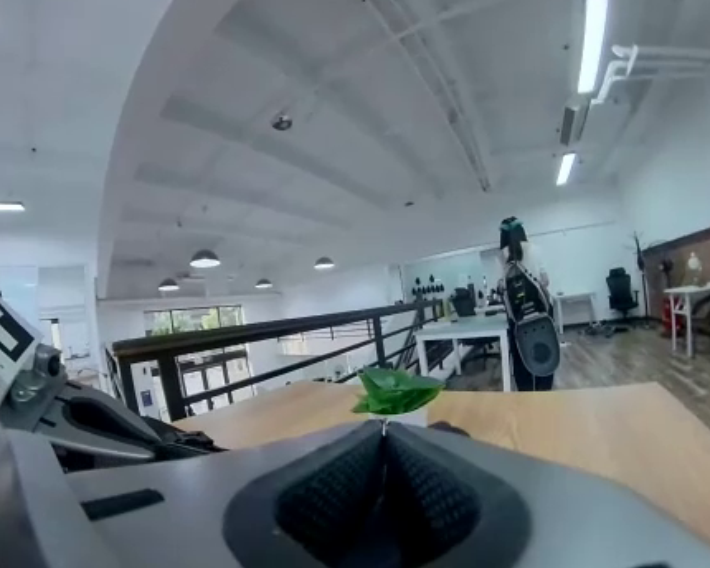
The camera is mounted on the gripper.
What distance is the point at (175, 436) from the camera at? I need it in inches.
approximately 9.0 in

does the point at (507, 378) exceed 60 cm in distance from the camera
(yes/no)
yes

